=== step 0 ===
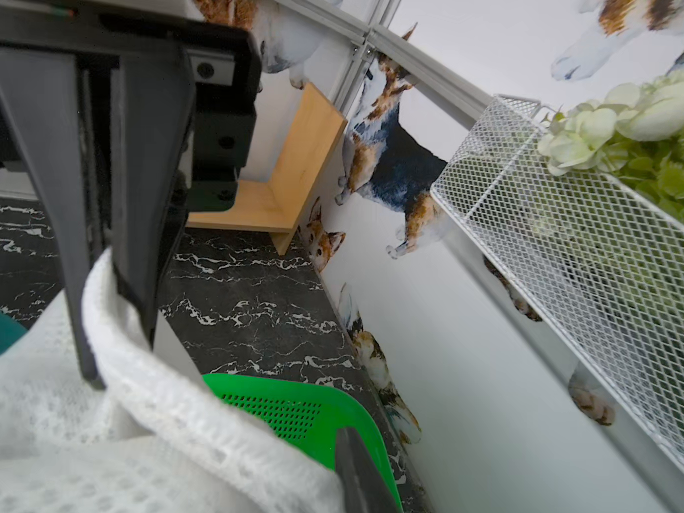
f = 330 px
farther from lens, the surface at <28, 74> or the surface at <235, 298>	The surface at <235, 298>
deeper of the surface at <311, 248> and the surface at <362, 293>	The surface at <311, 248>
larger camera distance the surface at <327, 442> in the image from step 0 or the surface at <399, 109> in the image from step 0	The surface at <399, 109> in the image from step 0
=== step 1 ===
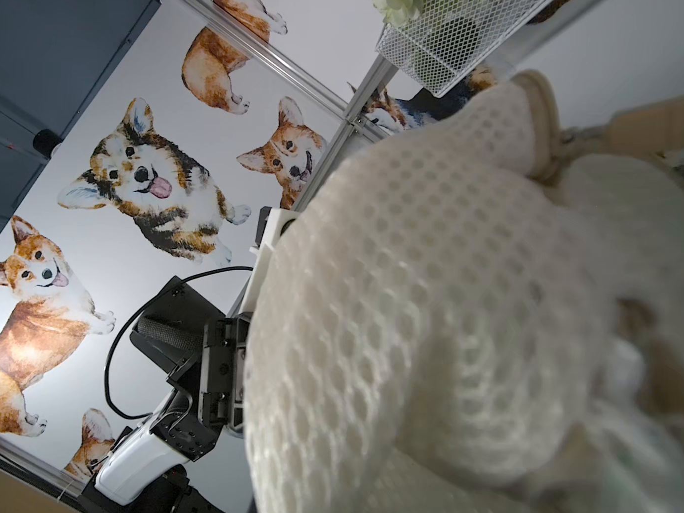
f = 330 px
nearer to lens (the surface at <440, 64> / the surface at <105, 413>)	The surface at <440, 64>
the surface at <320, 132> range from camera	0.846 m
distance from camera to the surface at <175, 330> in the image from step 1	0.297 m
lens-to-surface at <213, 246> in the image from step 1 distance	0.773 m
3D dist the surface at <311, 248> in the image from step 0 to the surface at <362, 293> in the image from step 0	0.206 m
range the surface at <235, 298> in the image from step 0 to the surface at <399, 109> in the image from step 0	0.433 m
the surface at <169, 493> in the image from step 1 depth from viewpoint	0.462 m
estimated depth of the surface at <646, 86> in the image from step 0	0.244 m
